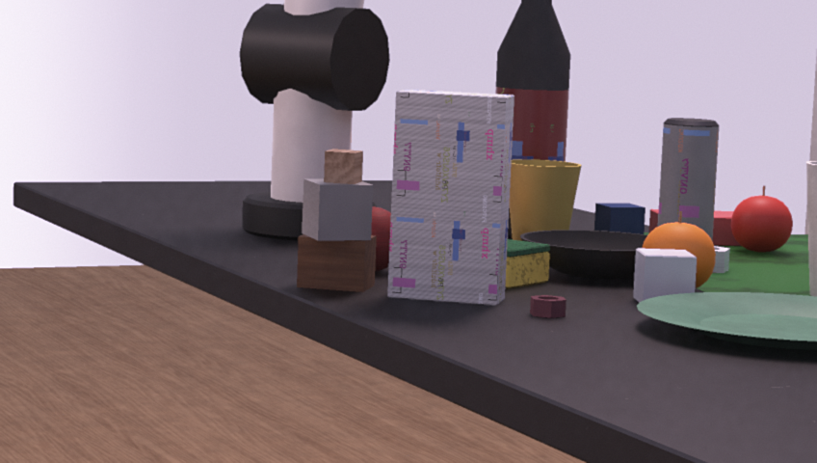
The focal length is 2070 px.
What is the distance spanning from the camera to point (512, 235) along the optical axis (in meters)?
2.059

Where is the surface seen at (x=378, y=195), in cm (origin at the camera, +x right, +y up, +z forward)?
(-3.6, 4.3, 246.0)

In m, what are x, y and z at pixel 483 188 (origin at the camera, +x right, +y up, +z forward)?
(0.059, 0.034, 1.642)

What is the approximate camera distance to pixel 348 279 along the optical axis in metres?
1.696

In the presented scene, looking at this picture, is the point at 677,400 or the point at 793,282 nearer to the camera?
the point at 677,400

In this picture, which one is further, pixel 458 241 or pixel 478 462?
pixel 478 462

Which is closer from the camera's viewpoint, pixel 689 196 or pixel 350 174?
pixel 350 174

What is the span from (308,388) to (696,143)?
107.15 inches

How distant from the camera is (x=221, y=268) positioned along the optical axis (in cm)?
181.0

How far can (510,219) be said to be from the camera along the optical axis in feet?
6.949

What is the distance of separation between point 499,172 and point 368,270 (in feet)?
0.488

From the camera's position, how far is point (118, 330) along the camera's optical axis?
5226mm

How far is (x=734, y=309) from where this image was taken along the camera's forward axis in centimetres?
163.9

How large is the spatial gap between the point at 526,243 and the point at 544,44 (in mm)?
367

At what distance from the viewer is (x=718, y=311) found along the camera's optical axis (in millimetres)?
1629

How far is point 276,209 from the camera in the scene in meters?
2.006

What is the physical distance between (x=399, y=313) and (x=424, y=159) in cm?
13.6
